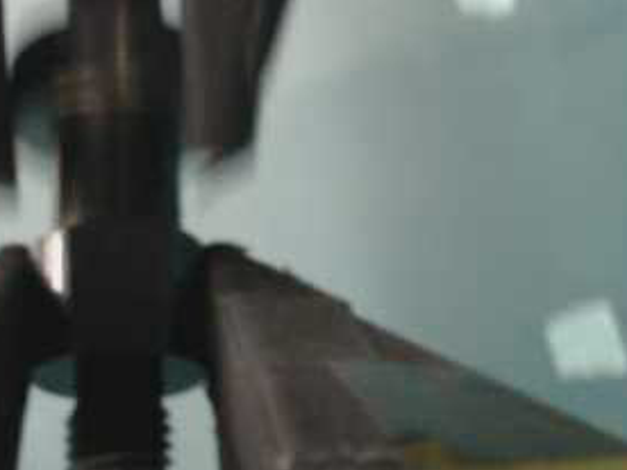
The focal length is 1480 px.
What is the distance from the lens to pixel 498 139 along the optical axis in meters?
0.256

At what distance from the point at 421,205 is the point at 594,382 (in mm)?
45

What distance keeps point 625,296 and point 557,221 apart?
0.059ft

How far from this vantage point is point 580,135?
250 millimetres

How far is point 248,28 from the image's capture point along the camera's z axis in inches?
5.03

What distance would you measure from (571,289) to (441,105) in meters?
0.047

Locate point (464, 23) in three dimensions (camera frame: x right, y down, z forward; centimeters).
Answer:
(2.7, -3.8, 27.2)

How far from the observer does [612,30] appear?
0.260 m

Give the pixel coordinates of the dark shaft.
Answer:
[116, 105]

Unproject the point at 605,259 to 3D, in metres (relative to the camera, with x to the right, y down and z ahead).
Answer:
(0.045, 0.004, 0.235)

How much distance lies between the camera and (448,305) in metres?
0.240

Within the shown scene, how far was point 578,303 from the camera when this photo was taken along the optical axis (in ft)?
0.764

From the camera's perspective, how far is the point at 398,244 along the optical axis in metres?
0.252

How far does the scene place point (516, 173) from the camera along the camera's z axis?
0.822ft

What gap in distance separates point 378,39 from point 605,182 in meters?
0.057
